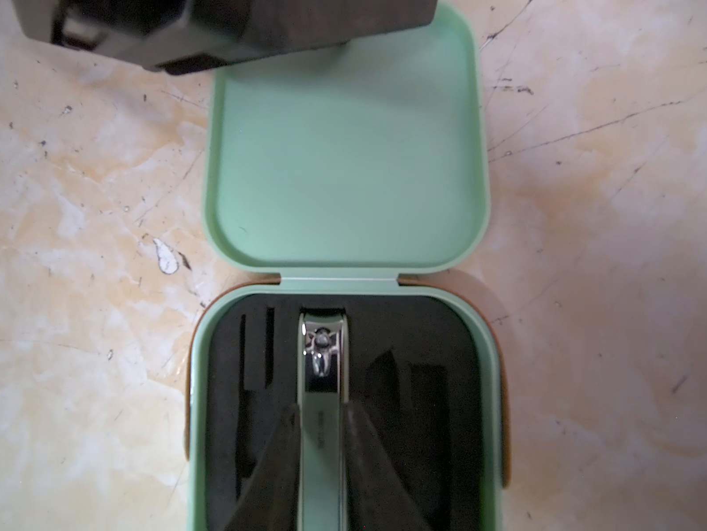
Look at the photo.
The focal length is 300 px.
Rotating the image by a full turn, which half holds the mint case @ x=488, y=390, left or right?
=> Right.
Suppose a fan blew on the mint case @ x=488, y=390 from the side that faces the centre of the picture. Which way would it get pushed, right or left?
=> Right.
